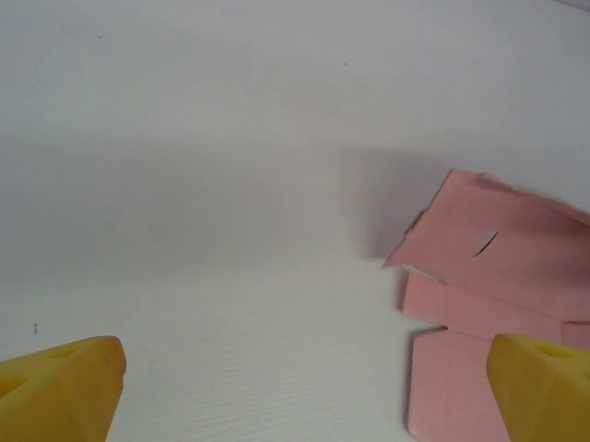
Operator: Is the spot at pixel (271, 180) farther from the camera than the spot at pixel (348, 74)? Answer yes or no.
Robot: no
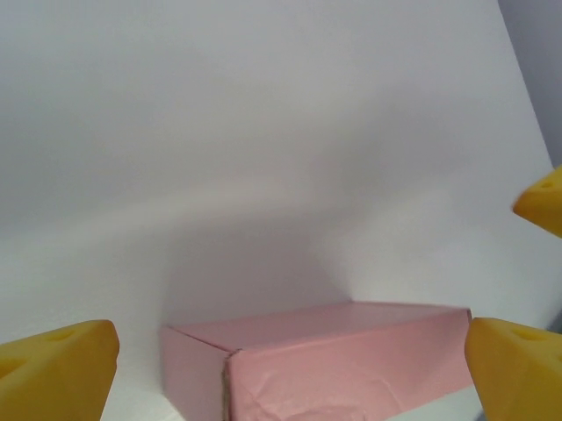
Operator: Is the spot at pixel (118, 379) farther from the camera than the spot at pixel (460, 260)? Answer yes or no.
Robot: no
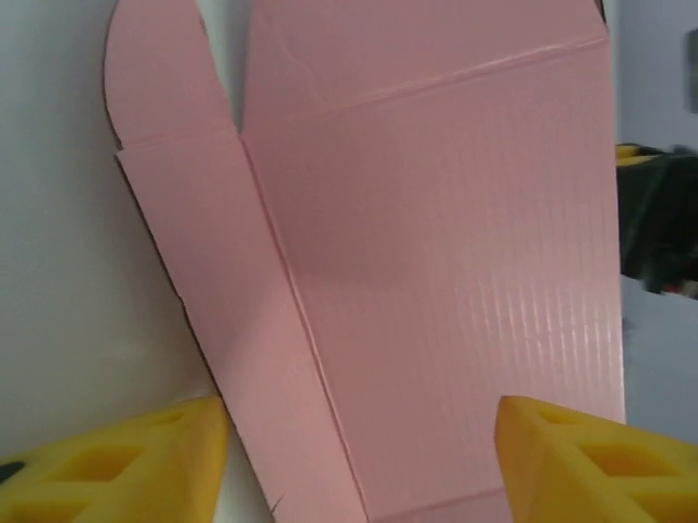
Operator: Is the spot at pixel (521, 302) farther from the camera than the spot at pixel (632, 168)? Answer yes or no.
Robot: no
